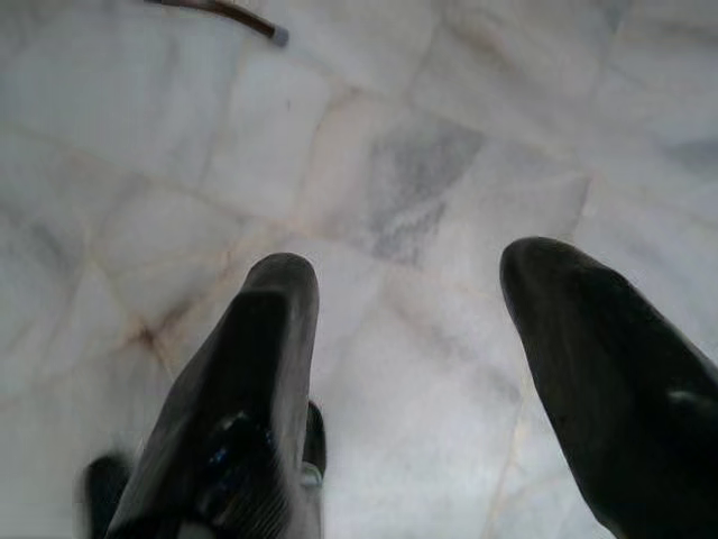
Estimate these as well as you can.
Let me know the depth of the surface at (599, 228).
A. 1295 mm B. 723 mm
B
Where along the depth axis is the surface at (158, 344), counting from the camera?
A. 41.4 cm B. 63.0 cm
B
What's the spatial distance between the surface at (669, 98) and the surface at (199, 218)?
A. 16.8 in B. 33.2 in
B
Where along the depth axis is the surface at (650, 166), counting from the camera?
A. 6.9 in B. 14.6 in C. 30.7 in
C
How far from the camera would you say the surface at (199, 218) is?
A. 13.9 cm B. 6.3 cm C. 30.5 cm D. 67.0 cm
D
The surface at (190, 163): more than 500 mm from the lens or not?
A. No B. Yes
B
